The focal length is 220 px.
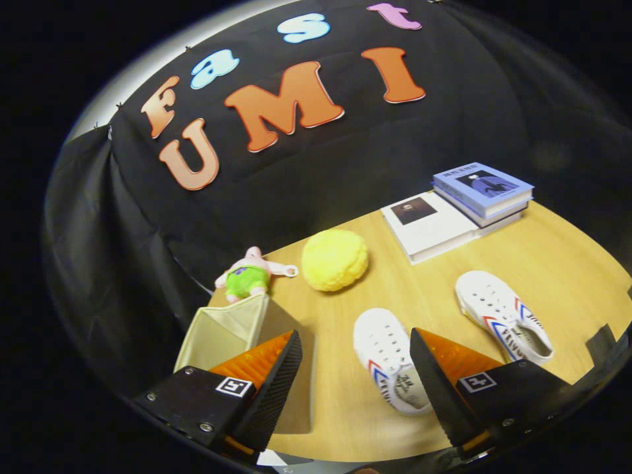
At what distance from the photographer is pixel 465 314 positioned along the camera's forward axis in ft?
0.86

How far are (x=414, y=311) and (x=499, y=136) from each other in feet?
2.71

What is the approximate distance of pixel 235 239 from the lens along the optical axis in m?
0.93

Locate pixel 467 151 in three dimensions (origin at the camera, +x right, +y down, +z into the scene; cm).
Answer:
(53.2, -37.7, 58.8)

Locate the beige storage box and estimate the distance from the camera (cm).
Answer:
[223, 332], 38.7 cm

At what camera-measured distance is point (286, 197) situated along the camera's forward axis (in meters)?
0.79

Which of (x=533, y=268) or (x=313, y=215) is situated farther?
(x=313, y=215)

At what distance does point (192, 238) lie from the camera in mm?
954

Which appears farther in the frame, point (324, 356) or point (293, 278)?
point (293, 278)

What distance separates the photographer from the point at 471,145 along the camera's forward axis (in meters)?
0.57

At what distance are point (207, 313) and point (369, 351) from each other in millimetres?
318

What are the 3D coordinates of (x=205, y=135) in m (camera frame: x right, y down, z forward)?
(-0.441, -0.440, 0.659)

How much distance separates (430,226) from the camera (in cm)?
45.8

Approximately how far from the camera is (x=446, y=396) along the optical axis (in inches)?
2.09

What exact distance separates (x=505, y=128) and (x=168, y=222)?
158.7cm

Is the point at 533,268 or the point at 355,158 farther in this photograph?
the point at 355,158

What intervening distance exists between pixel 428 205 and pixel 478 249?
21.9 cm

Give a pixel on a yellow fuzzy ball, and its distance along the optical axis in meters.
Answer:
(335, 261), 0.427 meters

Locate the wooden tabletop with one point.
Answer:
[559, 276]

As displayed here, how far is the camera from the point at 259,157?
0.70 m
